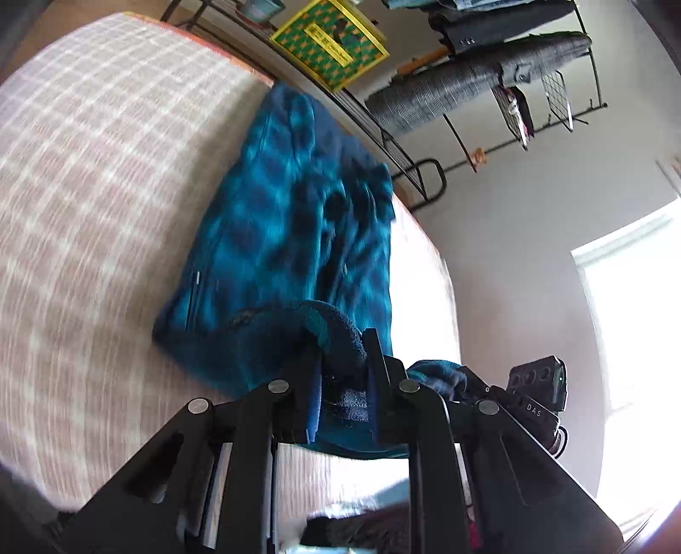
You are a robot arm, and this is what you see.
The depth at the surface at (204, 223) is 21.2 cm.
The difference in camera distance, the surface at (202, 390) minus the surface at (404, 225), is -46.5 cm.
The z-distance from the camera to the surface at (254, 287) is 22.1 cm.
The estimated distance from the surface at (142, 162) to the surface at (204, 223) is 10.3 cm.
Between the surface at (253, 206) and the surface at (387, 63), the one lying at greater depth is the surface at (387, 63).
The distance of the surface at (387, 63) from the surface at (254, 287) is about 134.8 cm.
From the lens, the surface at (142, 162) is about 19.0 cm away.
